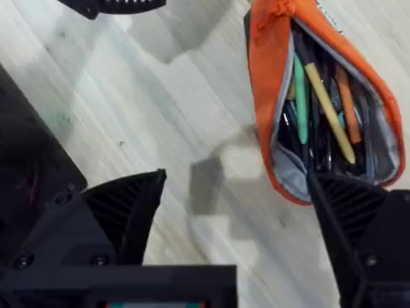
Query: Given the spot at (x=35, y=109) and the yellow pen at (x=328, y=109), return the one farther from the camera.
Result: The spot at (x=35, y=109)
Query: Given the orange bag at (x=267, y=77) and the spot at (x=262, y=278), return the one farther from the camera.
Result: The spot at (x=262, y=278)
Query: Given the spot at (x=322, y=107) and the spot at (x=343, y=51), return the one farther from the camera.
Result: The spot at (x=322, y=107)
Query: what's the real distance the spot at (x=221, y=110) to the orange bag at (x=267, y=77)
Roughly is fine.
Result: 86 mm
